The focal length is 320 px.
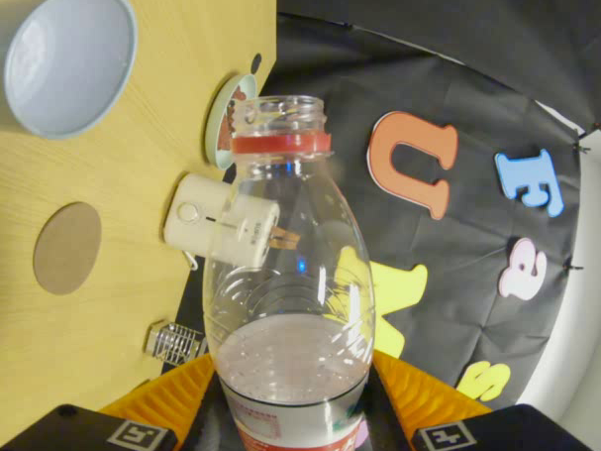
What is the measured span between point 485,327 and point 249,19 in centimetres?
122.3

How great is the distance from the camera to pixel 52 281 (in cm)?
24.8

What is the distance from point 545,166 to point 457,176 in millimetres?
550

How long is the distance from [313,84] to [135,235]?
0.74 meters

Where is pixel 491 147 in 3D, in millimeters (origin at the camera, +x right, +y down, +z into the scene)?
(706, -328, 1017)

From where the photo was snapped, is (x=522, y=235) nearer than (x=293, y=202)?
No

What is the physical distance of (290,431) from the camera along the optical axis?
96 millimetres

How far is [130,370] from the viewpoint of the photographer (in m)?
0.45

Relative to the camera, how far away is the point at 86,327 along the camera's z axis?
0.32 meters

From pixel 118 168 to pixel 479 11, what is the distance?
1.16 meters

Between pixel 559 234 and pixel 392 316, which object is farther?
pixel 559 234

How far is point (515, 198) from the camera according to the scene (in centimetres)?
101.7

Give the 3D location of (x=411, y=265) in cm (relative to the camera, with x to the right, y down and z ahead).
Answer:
(32.5, 13.3, 90.8)

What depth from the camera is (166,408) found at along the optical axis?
8.5cm

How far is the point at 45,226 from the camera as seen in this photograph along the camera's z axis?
0.741 ft

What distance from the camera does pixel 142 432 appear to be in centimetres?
6.3

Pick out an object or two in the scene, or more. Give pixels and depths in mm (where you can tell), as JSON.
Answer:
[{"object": "uncapped bottle", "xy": [290, 289], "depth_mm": 94}, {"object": "cup", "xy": [52, 64]}]

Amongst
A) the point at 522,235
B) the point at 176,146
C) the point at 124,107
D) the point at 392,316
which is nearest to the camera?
the point at 124,107
